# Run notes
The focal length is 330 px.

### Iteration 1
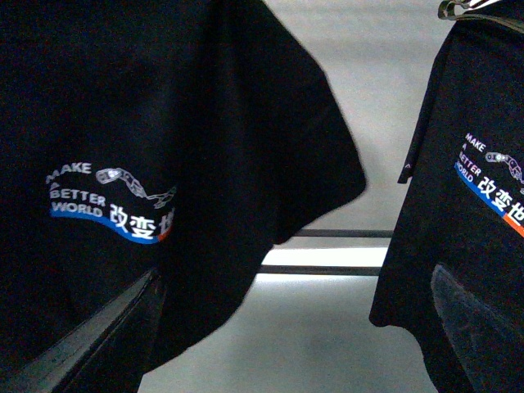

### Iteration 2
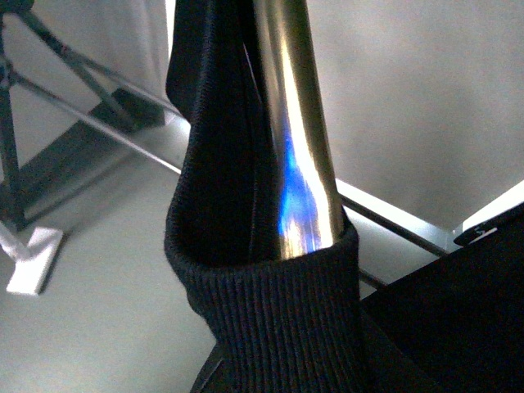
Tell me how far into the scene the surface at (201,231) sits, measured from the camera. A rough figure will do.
0.07 meters
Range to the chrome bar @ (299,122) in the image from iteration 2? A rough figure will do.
0.08 meters
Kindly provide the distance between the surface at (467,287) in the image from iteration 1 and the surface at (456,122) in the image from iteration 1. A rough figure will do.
0.63 meters
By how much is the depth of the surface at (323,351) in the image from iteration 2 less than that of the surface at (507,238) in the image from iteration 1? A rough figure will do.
0.47 meters
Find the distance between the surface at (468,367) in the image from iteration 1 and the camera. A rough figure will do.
0.08 meters
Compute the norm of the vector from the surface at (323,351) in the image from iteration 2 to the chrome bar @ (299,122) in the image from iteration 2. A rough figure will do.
0.05 meters
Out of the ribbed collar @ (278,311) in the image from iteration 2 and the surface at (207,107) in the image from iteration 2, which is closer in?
the ribbed collar @ (278,311) in the image from iteration 2
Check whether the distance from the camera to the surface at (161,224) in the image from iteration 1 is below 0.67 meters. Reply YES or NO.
YES
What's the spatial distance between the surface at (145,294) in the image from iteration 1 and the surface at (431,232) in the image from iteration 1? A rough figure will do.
0.76 meters
